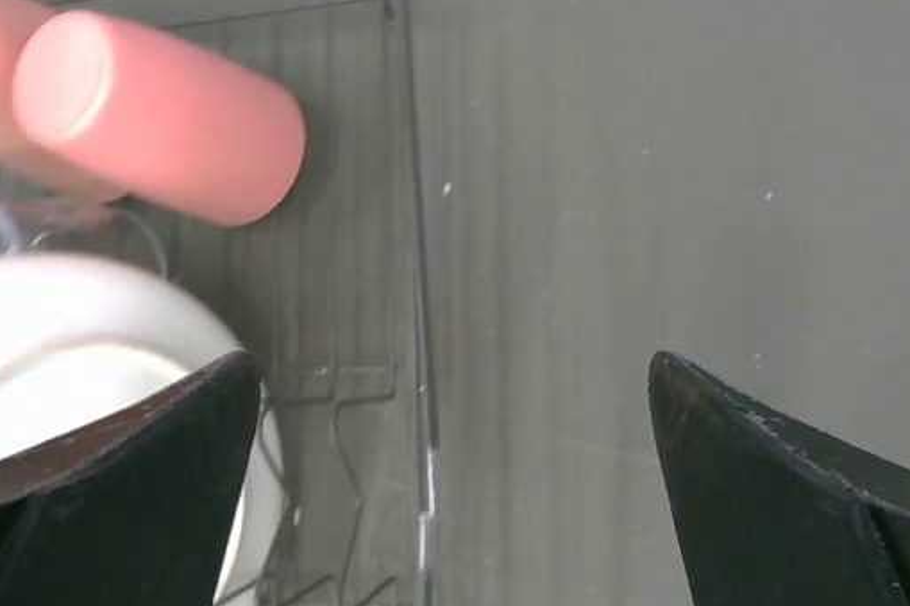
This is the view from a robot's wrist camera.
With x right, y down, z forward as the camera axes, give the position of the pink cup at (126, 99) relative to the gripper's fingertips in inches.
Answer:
[-4.9, -3.4, 4.4]
